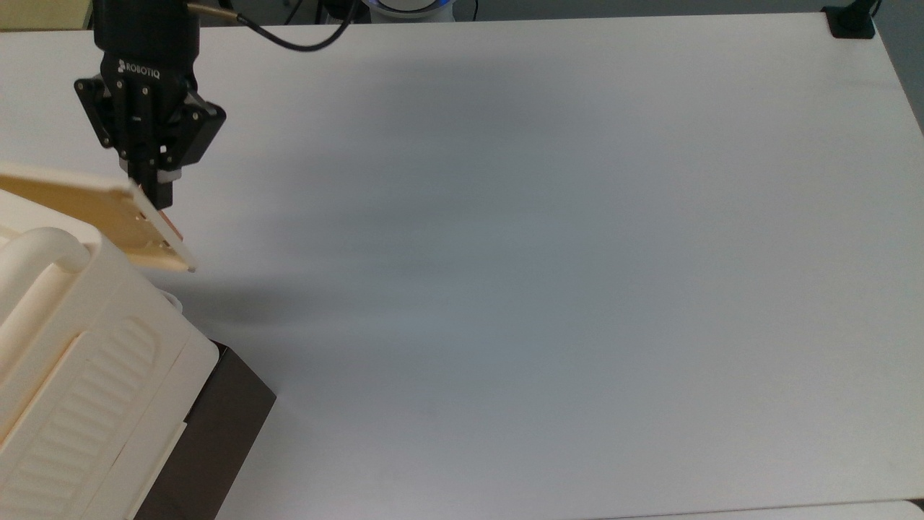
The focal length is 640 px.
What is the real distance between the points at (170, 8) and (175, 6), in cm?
0.5
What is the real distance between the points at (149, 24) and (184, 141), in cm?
8.7
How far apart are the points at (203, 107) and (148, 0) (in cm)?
8.2
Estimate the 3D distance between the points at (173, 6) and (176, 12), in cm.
0.4
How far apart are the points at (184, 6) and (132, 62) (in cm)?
6.2
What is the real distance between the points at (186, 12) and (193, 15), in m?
0.006
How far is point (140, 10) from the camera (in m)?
0.463
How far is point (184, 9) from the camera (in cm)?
48.9
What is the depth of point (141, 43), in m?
0.472
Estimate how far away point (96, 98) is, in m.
0.529
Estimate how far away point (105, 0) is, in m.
0.462
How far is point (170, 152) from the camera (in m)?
0.517
